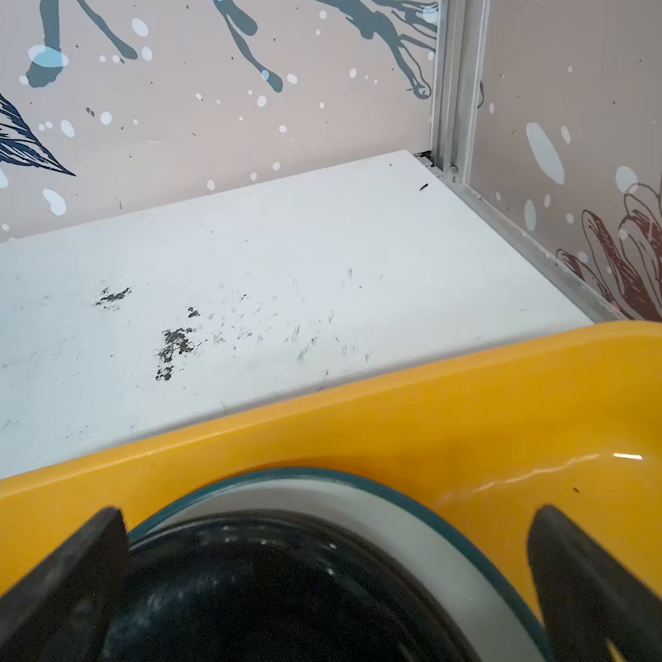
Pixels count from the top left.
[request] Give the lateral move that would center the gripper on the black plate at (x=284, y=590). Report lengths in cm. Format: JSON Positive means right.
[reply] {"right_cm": -1.3}
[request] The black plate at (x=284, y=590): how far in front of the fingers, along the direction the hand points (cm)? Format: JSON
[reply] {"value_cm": 1.4}
